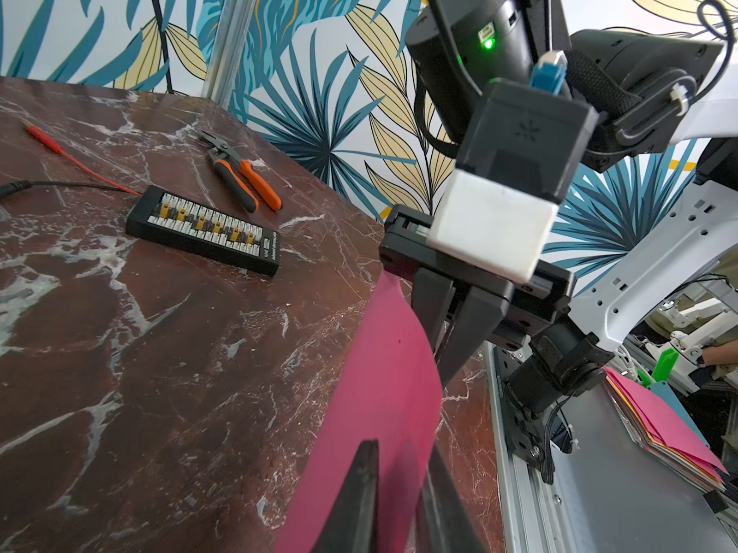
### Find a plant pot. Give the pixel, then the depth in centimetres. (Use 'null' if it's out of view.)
null

### depth of the black connector board
Roughly is fine. (Use 'null' if it's out of view.)
36 centimetres.

### Let me know whether the surface at [671, 172] is farther from the camera than 30 centimetres.
Yes.

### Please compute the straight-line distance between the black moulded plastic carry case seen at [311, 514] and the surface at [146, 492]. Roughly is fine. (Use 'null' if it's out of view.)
null

### Depth reading at the surface at [457, 175]? Roughly is fine.
8 centimetres.

